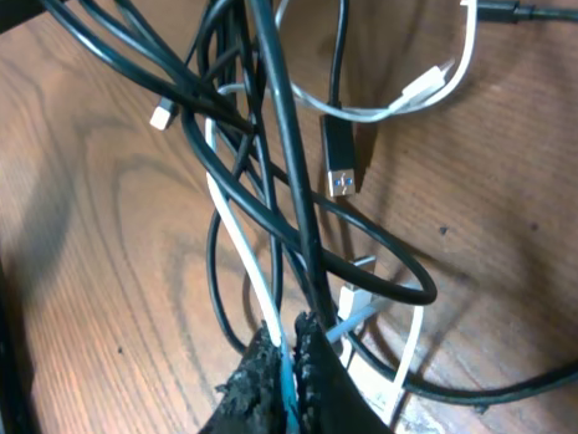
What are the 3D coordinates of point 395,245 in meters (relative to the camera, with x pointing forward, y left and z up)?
(0.174, -0.045, -0.012)

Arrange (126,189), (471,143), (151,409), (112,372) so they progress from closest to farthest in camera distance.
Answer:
(471,143), (151,409), (112,372), (126,189)

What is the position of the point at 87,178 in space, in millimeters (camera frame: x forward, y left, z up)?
(343, 175, 33)

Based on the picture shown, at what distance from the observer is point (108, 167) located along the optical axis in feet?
1.084

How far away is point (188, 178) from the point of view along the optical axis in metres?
0.269

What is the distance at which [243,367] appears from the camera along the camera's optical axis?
0.078 m

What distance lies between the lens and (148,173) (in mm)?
296

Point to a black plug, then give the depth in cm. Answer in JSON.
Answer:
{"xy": [336, 156], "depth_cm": 19.4}

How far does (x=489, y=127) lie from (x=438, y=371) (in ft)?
0.337

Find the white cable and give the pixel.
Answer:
(245, 248)

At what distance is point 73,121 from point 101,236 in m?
0.159

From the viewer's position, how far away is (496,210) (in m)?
0.162

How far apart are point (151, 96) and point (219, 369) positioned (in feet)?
0.752

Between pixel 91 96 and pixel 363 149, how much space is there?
31.0 cm

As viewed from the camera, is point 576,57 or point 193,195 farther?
point 193,195

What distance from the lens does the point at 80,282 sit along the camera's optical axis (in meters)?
0.301

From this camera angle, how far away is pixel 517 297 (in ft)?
0.488

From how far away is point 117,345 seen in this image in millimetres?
257

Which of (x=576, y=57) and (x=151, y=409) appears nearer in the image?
(x=576, y=57)
